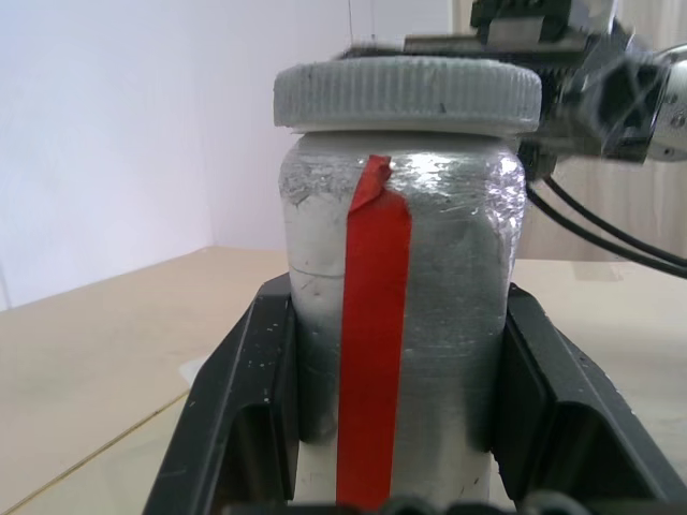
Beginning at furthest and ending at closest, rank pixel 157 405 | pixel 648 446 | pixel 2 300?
pixel 2 300 → pixel 157 405 → pixel 648 446

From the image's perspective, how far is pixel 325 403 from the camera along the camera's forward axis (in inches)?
2.84

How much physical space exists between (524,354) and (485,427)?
18 millimetres

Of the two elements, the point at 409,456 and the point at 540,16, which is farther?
the point at 540,16

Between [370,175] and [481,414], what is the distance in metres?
0.045

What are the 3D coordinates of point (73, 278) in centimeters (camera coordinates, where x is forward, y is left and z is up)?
(60.8, 39.2, -2.9)

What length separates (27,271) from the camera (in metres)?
0.555

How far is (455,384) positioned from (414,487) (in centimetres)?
2.1

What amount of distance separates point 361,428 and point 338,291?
0.024 m

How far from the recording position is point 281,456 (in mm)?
61

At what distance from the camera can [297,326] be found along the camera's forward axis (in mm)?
73

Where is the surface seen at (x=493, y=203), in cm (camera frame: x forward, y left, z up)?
(6.3, -2.2, 0.8)

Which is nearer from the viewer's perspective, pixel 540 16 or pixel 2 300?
pixel 540 16

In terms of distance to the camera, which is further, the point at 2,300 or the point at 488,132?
the point at 2,300

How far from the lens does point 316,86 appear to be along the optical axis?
0.209 feet

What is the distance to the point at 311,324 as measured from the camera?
0.229 ft

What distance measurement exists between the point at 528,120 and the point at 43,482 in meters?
0.316

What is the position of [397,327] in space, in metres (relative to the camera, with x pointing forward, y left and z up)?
(0.065, -0.008, -0.011)

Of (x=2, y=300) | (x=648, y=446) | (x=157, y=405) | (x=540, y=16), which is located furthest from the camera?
(x=2, y=300)

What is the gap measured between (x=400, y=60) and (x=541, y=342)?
0.048 metres

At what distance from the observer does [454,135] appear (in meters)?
0.064

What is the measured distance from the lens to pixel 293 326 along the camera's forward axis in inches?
2.82

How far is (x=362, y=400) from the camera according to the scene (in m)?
0.069
